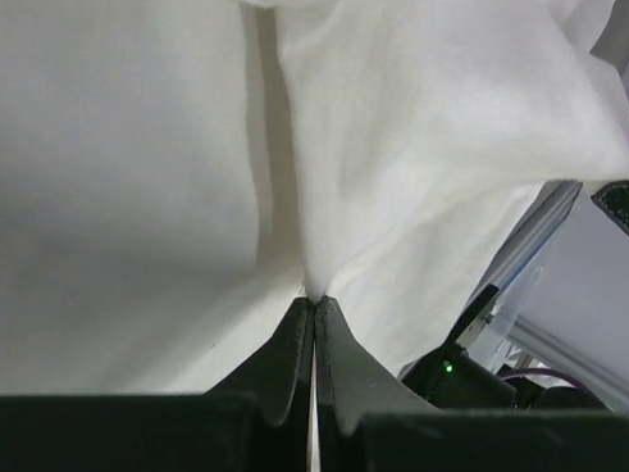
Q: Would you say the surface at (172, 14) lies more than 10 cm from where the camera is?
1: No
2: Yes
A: 1: No
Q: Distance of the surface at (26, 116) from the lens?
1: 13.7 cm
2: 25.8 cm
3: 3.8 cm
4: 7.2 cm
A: 4: 7.2 cm
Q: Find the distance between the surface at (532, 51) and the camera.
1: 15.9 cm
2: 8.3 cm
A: 1: 15.9 cm
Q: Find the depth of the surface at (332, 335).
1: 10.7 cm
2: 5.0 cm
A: 1: 10.7 cm
